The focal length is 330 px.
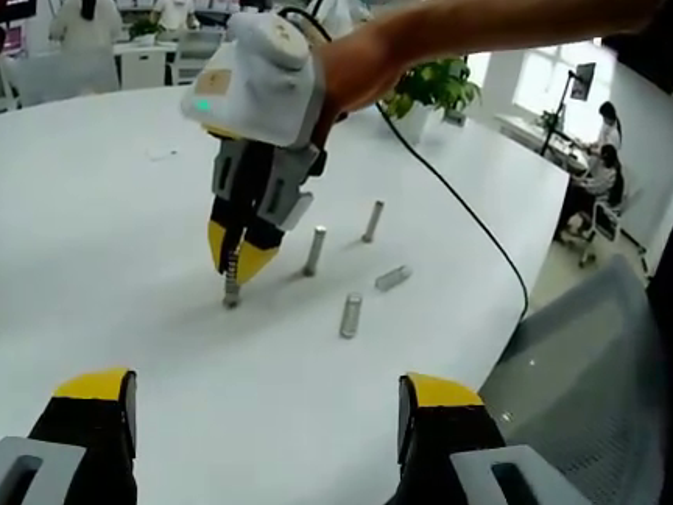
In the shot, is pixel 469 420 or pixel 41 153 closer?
pixel 469 420

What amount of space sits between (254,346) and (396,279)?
0.19m

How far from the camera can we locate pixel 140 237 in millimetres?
333

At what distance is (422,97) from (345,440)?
84.8 centimetres

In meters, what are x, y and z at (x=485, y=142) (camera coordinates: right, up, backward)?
(0.681, 0.463, -1.307)

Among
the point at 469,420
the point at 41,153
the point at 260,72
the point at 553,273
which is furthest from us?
the point at 553,273

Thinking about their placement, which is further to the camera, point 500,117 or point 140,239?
point 500,117

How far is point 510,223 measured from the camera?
0.64 meters

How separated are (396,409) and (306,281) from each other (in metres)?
0.17

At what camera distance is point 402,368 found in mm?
292

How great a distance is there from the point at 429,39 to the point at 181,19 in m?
4.55

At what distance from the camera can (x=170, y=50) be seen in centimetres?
224.4

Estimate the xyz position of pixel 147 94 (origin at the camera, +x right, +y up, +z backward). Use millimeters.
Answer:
(-584, 503, -830)

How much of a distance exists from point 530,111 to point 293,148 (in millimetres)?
5554

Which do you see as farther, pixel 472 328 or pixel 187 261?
pixel 472 328

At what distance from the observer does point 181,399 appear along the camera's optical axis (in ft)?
0.69

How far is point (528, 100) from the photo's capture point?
4215 millimetres

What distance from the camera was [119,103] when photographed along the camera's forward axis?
71.0cm

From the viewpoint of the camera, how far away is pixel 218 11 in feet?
13.95

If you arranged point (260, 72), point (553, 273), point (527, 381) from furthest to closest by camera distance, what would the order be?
point (553, 273)
point (527, 381)
point (260, 72)

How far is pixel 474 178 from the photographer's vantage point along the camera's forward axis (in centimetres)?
81.4

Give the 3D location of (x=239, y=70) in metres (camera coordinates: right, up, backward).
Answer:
(-0.048, 0.095, -0.148)

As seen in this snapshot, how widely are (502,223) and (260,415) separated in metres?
0.60
